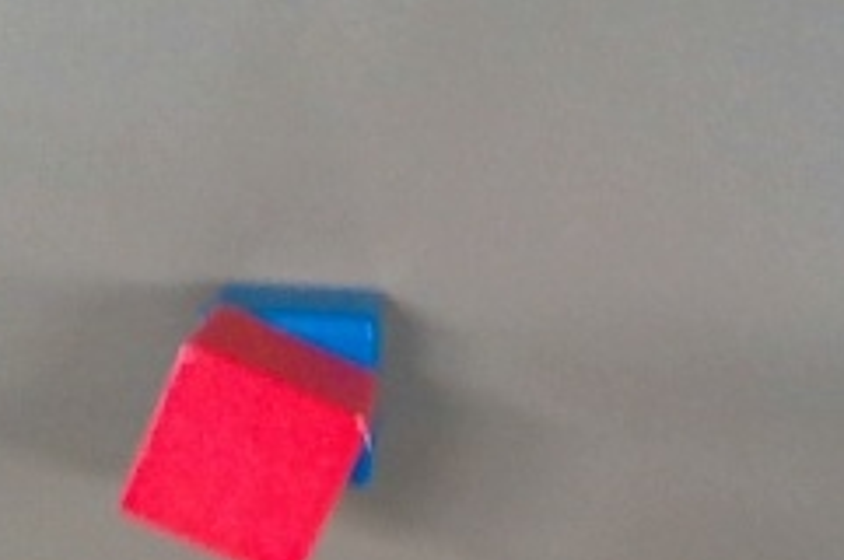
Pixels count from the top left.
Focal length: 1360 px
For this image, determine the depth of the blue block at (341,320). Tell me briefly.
Looks like 376 millimeters.
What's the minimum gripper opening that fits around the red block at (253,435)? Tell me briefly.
Probably around 49 millimeters.
